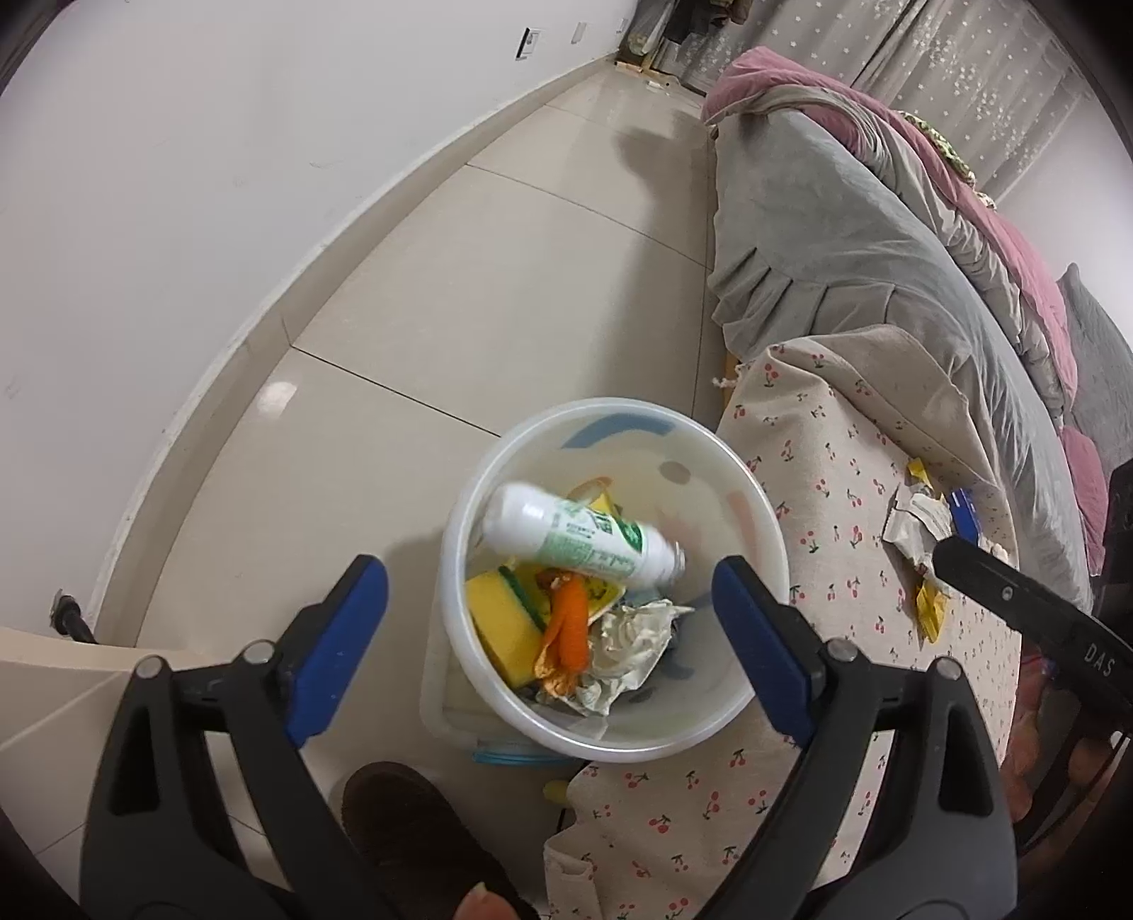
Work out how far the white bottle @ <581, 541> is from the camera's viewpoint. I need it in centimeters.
20.0 cm
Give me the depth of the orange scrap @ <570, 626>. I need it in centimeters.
19.5 cm
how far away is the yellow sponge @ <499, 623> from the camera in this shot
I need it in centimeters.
20.9 cm
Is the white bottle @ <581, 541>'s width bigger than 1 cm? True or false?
True
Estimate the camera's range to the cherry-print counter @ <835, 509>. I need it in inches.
9.4 in
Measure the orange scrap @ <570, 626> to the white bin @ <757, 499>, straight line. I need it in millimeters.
129 mm
